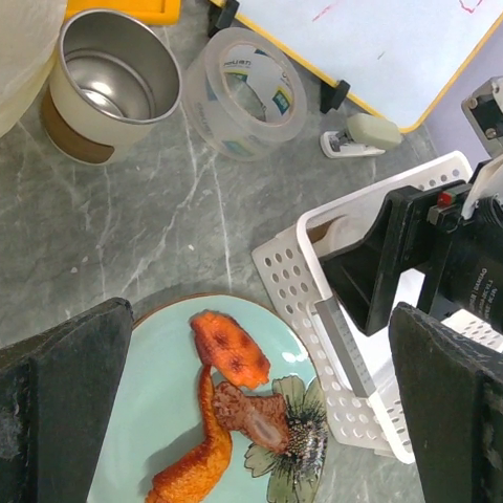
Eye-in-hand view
**Out of the food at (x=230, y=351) and the tape roll, which is the smaller object in actual size?**
the food

**Which side of the image should the plate at (x=155, y=430) move toward to become horizontally centred?**
right

**Image-space vertical direction needed to move the tape roll onto the plate at (x=155, y=430): up or down?**
down

**If the robot picked up the plate at (x=155, y=430), which way would it have to carry it in the image to reach the food, down or up?**
up

